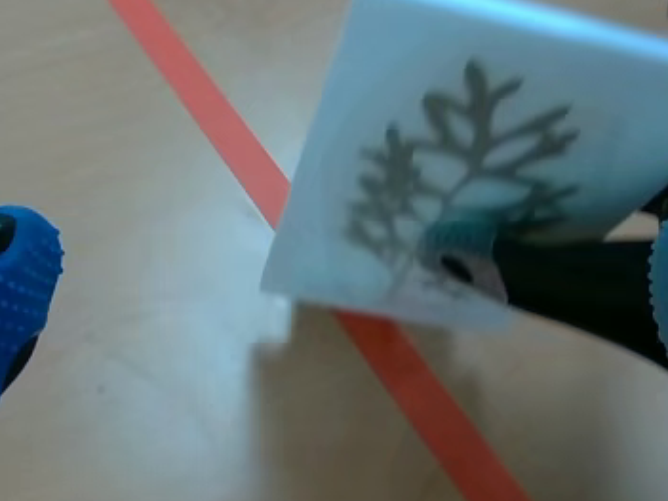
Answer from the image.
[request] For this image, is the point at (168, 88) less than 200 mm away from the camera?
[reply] no
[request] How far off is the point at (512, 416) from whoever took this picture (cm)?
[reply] The depth is 28.3 cm.
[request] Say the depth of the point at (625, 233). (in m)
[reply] The camera is 0.333 m from the point at (625, 233).
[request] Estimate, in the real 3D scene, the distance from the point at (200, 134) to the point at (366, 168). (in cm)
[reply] It's about 14.6 cm.
